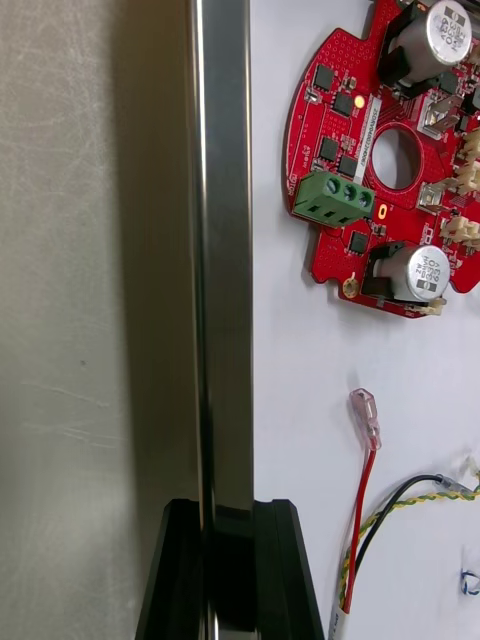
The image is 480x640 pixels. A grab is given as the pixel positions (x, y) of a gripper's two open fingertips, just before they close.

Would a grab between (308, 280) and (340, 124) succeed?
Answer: Yes

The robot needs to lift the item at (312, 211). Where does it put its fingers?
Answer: [[308, 258], [342, 149]]

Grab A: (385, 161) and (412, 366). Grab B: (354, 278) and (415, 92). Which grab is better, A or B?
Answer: A

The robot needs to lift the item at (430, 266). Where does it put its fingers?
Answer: [[393, 334], [402, 203]]

